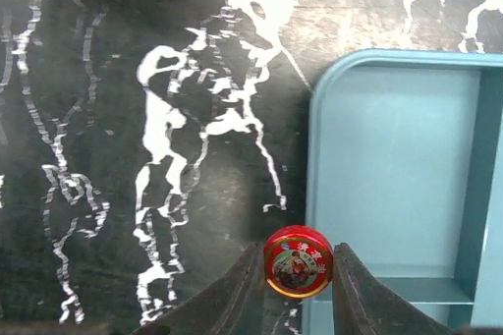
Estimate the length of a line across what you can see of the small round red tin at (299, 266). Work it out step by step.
True size ≈ 2.5 cm
Endpoints: (299, 225), (299, 299)
Size in the image = 299 - 225 = 74 px
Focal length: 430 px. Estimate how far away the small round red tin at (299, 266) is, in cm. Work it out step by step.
Depth = focal length · true size / size in the image = 430 · 2.5 / 74 = 14.5 cm
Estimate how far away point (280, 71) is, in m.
0.188
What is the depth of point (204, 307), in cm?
8.9
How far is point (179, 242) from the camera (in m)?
0.207
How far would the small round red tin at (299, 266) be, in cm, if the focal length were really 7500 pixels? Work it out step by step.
Depth = focal length · true size / size in the image = 7500 · 2.5 / 74 = 253.4 cm
